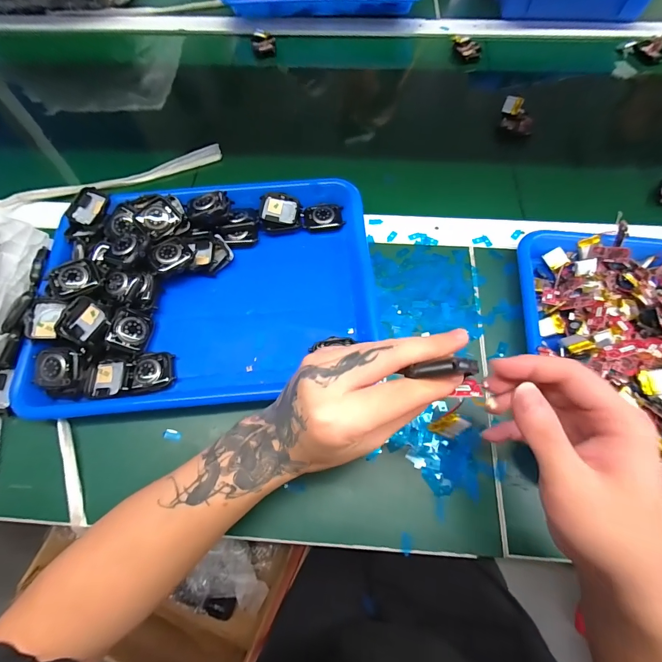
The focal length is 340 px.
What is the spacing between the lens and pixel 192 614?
2.590 feet

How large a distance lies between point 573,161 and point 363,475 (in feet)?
3.548

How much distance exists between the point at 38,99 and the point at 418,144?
0.929 meters

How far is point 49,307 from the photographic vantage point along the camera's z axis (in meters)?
0.334

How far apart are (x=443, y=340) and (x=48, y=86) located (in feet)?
3.161

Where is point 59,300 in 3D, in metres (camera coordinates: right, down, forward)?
(-0.257, -0.029, 0.322)

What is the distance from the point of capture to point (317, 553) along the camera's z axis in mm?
477

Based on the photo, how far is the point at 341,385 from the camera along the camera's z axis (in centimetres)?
18.6

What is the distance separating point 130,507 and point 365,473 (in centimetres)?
18.5

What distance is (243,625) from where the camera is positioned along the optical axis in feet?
2.600

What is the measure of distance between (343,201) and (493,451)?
0.988ft

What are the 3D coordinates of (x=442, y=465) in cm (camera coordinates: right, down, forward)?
(9.7, 11.7, 29.8)

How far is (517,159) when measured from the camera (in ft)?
3.227

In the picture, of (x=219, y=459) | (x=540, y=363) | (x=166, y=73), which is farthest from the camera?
(x=166, y=73)

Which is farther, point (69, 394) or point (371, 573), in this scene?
point (371, 573)

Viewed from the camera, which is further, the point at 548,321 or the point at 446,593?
the point at 446,593

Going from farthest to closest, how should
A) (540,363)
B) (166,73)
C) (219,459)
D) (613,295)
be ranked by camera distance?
(166,73)
(613,295)
(219,459)
(540,363)

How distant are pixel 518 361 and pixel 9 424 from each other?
432 mm

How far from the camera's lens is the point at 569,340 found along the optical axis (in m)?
0.317

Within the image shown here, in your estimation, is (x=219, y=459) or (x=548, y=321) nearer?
(x=219, y=459)

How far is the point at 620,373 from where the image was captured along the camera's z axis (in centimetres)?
28.2

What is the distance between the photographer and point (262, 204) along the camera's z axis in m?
0.384

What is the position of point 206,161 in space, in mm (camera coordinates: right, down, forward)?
(-163, -222, 447)
